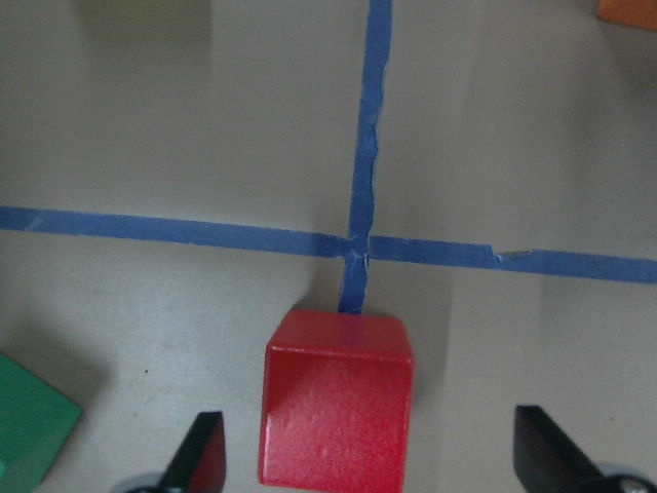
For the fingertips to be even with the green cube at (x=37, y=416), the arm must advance 32 mm.
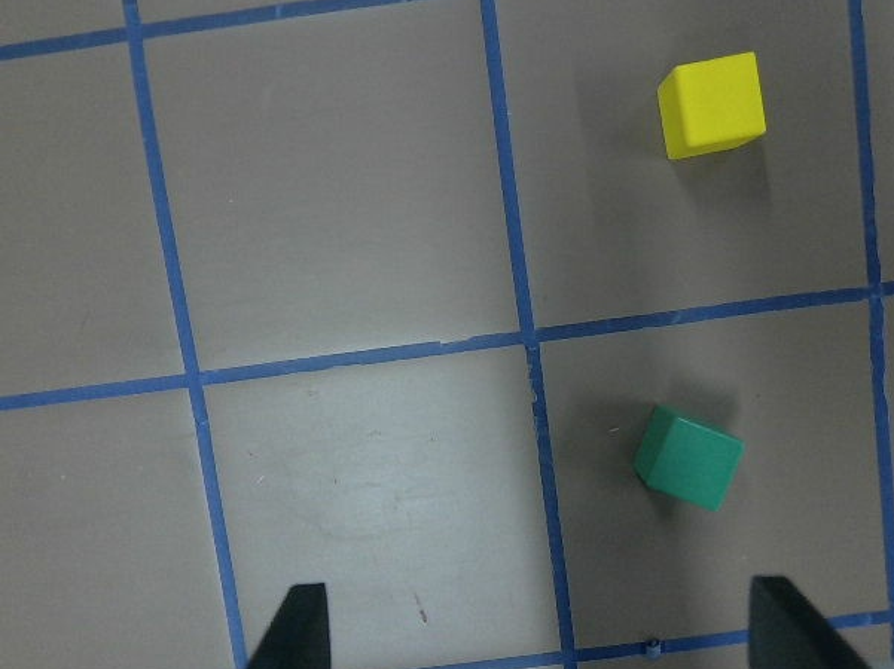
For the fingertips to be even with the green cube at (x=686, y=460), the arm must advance 285 mm.
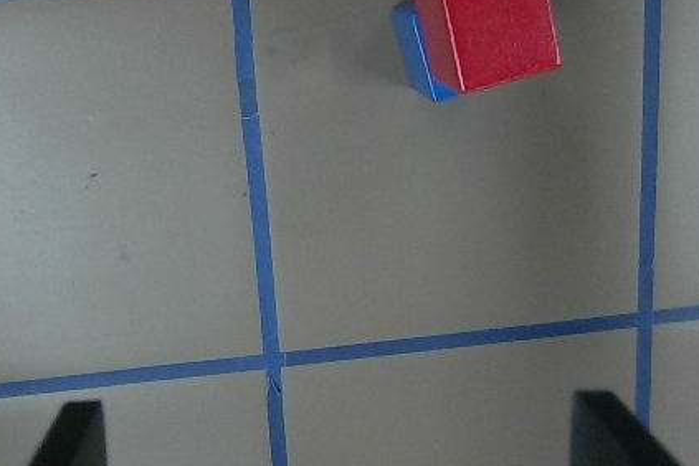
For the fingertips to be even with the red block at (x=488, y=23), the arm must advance 200 mm.
